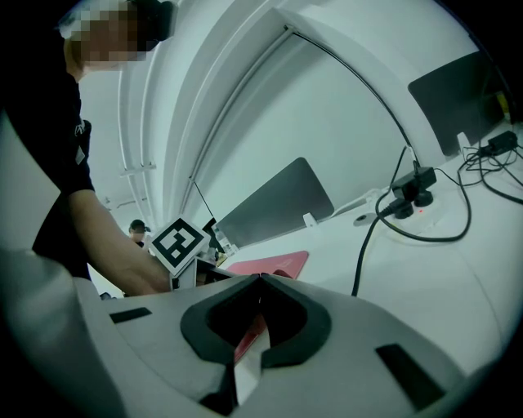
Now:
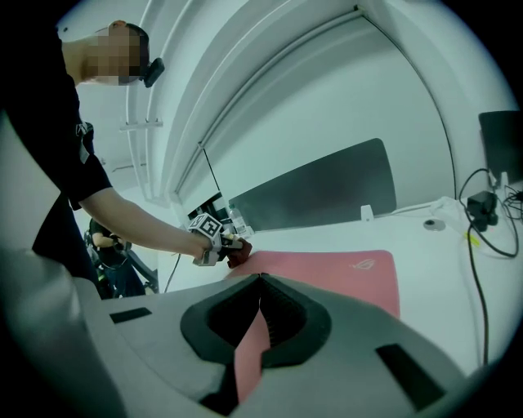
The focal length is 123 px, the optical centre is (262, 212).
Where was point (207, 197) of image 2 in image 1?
[204, 223]
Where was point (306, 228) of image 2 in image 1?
[270, 239]
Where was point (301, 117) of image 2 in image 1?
[259, 146]
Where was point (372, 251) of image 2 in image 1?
[296, 252]
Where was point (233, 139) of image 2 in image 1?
[215, 171]
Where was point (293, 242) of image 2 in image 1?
[257, 252]
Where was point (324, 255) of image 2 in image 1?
[268, 259]
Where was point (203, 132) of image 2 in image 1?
[191, 168]
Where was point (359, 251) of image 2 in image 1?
[289, 253]
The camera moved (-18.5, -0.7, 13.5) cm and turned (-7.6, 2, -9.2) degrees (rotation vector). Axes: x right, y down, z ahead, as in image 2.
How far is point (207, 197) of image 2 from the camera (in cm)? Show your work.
Same point in image 1: (204, 223)
Lens distortion: small
With the camera's turn undone = (204, 223) rotated by (7.6, -2, 9.2) degrees = (199, 197)
Parallax in x = 199 - 207 = -8 px, too small to triangulate
Depth by eye ≈ 158.1 cm
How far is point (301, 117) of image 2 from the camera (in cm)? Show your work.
Same point in image 1: (259, 146)
Lens distortion: too large to triangulate
Depth by eye ≈ 57.5 cm
